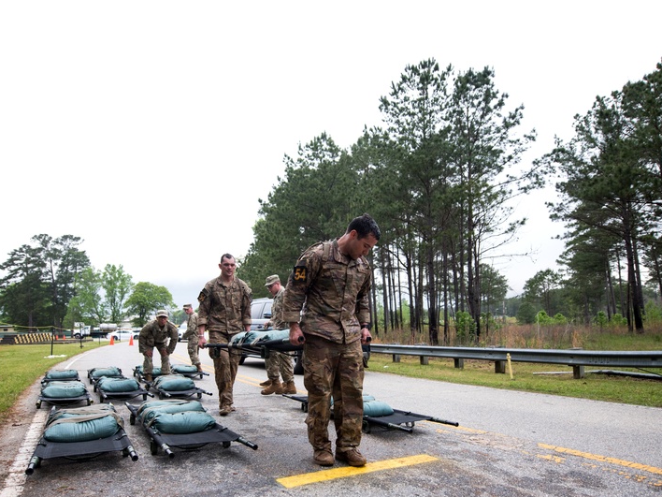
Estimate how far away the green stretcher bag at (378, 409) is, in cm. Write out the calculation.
Edges: (362, 409), (393, 409)
Actual span ≈ 34.0 cm
Span in the image = 393 - 362 = 31 px
Focal length ≈ 470 px
Distance = focal length * actual span / span in the image = 470 * 34.0 / 31 = 515.5 cm
